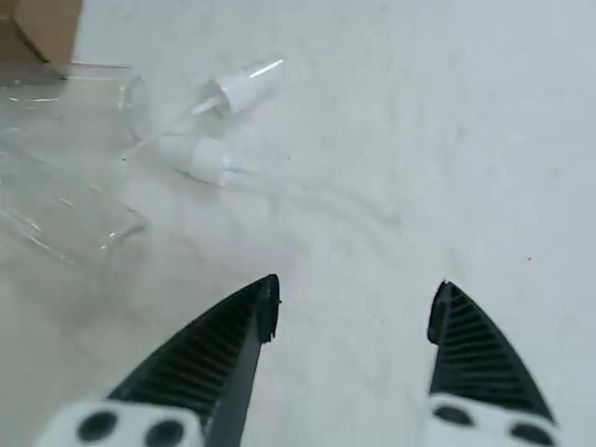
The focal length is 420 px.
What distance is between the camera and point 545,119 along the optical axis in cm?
25.3

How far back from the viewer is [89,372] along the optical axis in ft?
0.682

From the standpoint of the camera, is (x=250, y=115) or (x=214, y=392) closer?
(x=214, y=392)

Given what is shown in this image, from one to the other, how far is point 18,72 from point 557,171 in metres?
0.303

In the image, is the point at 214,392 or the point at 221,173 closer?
the point at 214,392

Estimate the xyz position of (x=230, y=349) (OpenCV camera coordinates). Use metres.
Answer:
(-0.018, 0.030, 0.100)

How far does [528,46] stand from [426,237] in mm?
144

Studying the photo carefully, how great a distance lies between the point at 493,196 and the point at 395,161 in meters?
0.058

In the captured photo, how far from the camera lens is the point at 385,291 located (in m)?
0.226

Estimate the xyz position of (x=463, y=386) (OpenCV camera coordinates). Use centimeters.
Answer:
(3.2, 3.3, 8.6)

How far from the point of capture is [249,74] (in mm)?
245

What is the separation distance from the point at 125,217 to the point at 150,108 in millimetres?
64

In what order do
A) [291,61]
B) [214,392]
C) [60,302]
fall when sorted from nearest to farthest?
[214,392] → [60,302] → [291,61]

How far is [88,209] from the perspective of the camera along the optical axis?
22.6cm

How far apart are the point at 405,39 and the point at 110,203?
0.657 ft

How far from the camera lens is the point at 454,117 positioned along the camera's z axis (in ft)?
0.824

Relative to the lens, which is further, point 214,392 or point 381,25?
point 381,25

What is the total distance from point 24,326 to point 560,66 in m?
0.338

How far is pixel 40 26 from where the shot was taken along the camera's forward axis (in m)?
0.206

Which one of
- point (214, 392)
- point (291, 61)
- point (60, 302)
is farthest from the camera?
point (291, 61)

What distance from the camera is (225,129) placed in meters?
0.240

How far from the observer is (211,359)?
3.77 inches

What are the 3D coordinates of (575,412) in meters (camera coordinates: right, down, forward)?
(0.139, 0.098, 0.217)
